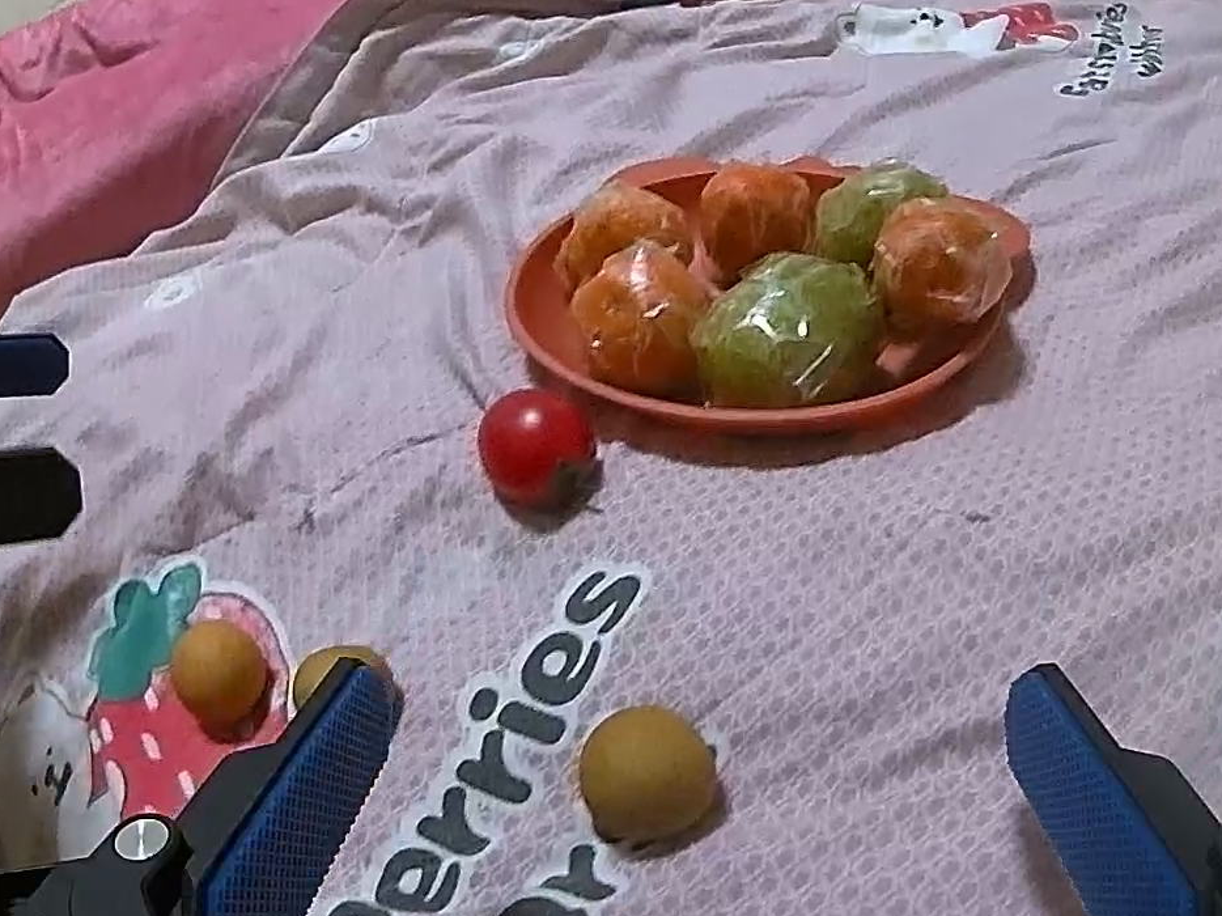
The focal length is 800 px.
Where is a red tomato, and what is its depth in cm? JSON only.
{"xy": [534, 433], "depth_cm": 19.7}
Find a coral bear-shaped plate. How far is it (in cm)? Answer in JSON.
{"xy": [919, 368], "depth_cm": 20.9}
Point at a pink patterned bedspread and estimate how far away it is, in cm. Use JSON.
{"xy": [68, 138], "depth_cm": 37.9}
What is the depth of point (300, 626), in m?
0.19
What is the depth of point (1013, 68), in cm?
37.6
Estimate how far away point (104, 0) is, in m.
0.42
